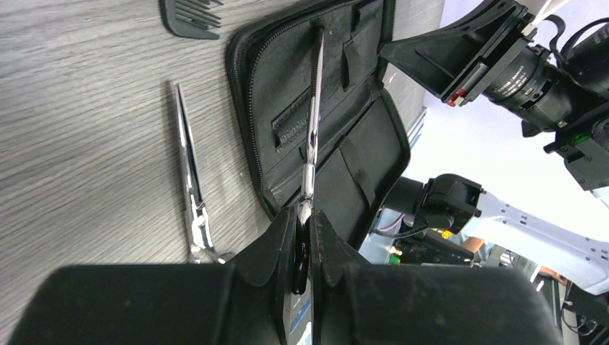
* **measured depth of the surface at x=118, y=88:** 12 cm
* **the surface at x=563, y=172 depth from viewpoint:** 66 cm
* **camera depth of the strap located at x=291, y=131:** 22 cm
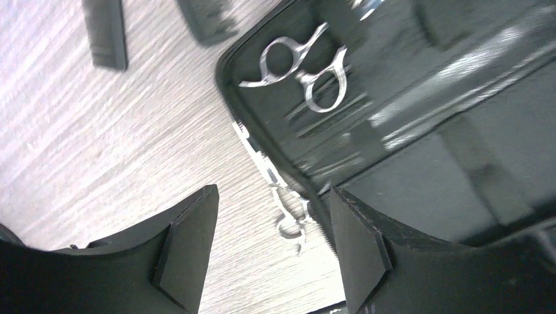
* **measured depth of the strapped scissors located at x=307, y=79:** 18 cm
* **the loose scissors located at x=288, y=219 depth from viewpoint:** 24 cm
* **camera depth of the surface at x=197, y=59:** 20 cm
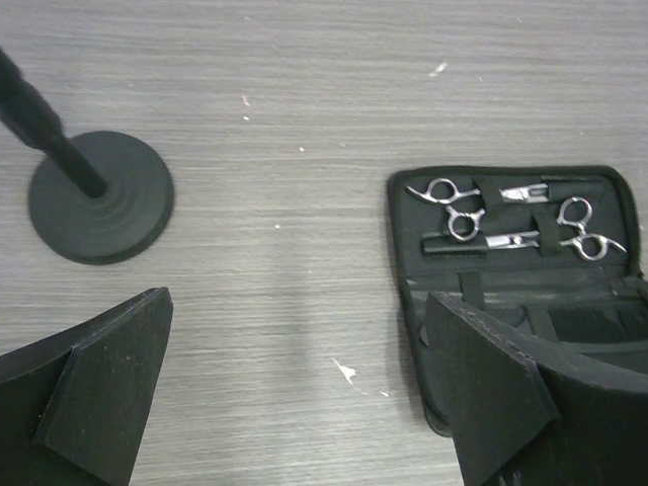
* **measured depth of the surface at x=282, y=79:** 39 cm
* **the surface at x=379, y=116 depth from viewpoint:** 40 cm
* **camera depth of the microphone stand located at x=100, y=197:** 33 cm
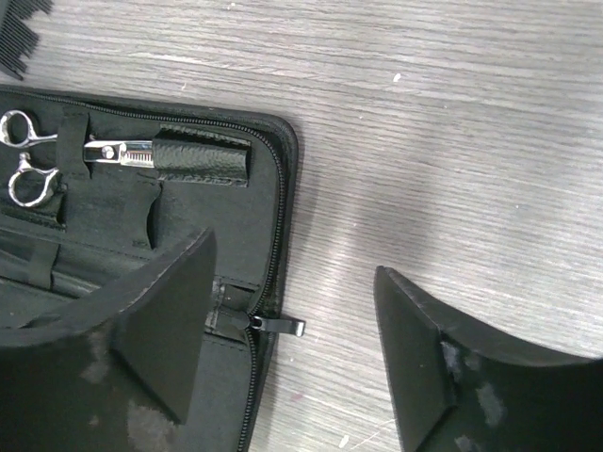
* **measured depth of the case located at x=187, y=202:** 22 cm
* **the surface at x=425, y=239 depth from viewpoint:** 20 cm
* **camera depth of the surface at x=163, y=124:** 22 cm
